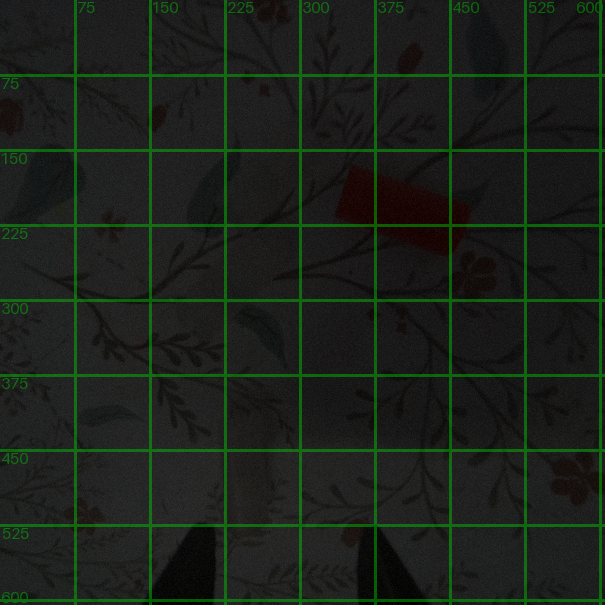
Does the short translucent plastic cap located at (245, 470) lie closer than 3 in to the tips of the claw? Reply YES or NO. YES
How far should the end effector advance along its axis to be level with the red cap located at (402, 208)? 2.1 in
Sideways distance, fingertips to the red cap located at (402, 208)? right 1.4 in
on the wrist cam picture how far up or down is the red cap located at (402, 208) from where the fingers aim up 2.6 in
